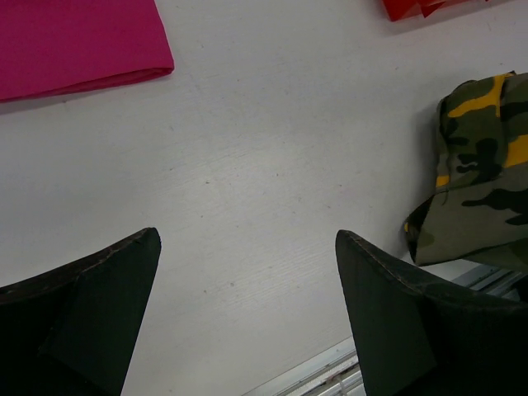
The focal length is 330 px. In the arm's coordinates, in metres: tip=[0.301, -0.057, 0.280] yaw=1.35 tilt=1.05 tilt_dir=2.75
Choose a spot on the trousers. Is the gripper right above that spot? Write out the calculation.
Trousers: at (483, 172)
Going straight down, the gripper lands at: (196, 243)
Gap right in the image ≈ 0.372 m
Gap up in the image ≈ 0.094 m
Image right, in the arm's axes = (cos(yaw), sin(yaw)) = (cos(1.35), sin(1.35)) = (0.219, 0.976)
Image up, in the arm's axes = (-sin(yaw), cos(yaw)) = (-0.976, 0.219)
Move = gap right · image right + gap up · image up = 0.372 · (0.219, 0.976) + 0.094 · (-0.976, 0.219) = (-0.010, 0.384) m
Goal = tip + move = (0.301, -0.057) + (-0.010, 0.384) = (0.291, 0.327) m
Length of the move = √((-0.010)² + 0.384²) = 0.384 m
Lined up (within 0.02 m)? 0.384 ≥ 0.02, so no
